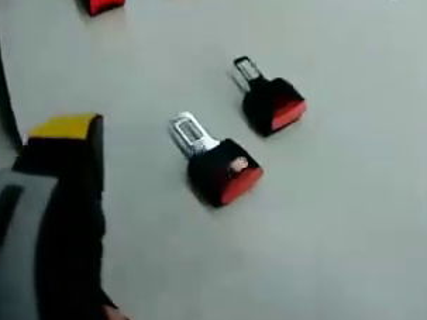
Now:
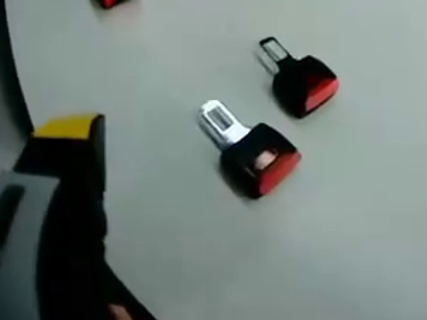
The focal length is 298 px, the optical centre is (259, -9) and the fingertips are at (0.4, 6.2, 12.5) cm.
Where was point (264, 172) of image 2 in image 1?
[228, 184]
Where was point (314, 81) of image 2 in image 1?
[282, 102]
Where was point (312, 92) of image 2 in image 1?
[278, 113]
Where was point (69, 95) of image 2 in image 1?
[54, 96]
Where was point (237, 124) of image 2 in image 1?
[207, 137]
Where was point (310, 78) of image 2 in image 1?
[278, 99]
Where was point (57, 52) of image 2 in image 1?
[42, 55]
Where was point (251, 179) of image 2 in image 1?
[216, 189]
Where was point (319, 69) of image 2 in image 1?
[287, 91]
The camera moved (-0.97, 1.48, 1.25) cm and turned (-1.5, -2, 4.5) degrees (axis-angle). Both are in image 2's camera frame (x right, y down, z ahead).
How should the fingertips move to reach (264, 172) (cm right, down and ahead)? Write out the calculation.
Same point in image 1: (228, 184)
Lens distortion: too large to triangulate
Depth ≈ 18.0 cm
Right of the camera ≈ 0.4 cm
Down from the camera ≈ 12.6 cm
Offset = (right, down, depth) − fingertips = (0.4, 12.6, 18.0) − (0.4, 6.2, 12.5) = (0.0, 6.4, 5.5) cm
Between the fingers? no
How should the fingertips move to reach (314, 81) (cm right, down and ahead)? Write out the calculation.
Same point in image 1: (282, 102)
Lens distortion: too large to triangulate
Depth ≈ 25.0 cm
Right of the camera ≈ 4.9 cm
Down from the camera ≈ 7.8 cm
Offset = (right, down, depth) − fingertips = (4.9, 7.8, 25.0) − (0.4, 6.2, 12.5) = (4.5, 1.6, 12.5) cm
Between the fingers? no
